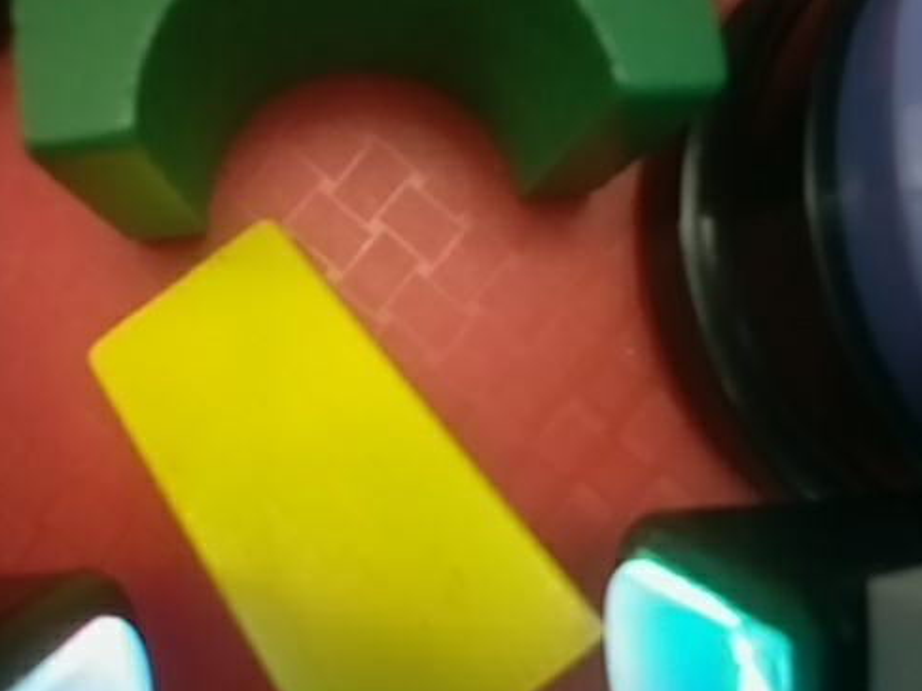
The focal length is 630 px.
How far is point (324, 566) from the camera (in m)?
0.06
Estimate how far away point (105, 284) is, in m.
0.08
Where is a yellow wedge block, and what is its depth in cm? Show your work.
Location: (394, 599)
Edge pixels: (220, 589), (439, 424)
Span in the image = √((439 - 220)² + (589 - 424)²) = 274 px
Actual span ≈ 2.8 cm
Distance = focal length · actual span / span in the image = 630 · 2.8 / 274 = 6.4 cm
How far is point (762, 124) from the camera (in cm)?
6.6
